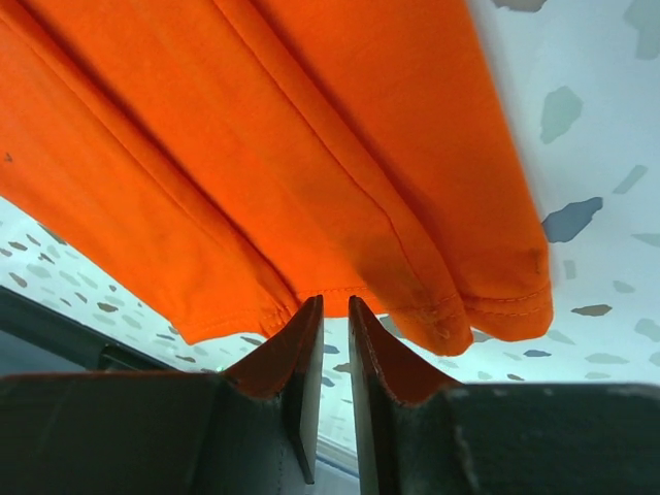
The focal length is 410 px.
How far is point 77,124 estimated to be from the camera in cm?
14.8

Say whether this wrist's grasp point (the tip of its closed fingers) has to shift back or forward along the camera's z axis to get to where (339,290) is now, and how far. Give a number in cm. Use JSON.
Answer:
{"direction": "forward", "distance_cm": 3.8}

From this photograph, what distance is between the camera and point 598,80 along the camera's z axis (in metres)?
0.10

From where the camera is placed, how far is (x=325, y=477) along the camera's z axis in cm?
47.5

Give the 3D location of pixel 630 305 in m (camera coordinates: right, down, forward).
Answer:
(0.108, 0.019, 0.148)

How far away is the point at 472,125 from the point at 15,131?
17.6 cm

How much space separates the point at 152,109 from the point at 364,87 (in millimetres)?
77

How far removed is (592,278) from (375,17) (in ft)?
0.38

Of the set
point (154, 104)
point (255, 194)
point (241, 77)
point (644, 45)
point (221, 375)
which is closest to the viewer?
point (221, 375)

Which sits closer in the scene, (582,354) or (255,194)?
(255,194)

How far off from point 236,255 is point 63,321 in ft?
0.82

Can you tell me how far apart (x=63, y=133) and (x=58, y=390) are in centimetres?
15.9

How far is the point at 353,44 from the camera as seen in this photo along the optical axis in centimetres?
10.0

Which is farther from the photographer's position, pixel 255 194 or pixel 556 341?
pixel 556 341

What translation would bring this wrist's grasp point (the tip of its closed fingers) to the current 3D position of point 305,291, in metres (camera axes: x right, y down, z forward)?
(-0.014, 0.000, 0.045)

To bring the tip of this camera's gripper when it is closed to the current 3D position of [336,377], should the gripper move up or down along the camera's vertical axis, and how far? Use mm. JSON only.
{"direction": "down", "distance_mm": 66}

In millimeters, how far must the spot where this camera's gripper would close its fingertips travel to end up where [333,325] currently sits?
74

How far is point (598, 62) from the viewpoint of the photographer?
0.303 ft

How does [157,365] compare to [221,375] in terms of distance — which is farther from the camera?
[157,365]

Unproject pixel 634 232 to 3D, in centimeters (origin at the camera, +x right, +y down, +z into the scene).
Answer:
(9.2, -0.7, 12.4)

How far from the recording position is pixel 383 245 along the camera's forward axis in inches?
5.45

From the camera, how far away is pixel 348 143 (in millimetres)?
118

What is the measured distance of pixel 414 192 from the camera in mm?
128

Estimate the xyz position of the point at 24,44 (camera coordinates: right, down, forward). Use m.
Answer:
(-0.097, -0.065, 0.124)

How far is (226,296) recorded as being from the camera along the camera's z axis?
0.702 feet

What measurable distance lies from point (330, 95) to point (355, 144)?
16mm

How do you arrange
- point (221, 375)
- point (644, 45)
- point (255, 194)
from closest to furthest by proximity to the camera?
point (221, 375)
point (644, 45)
point (255, 194)
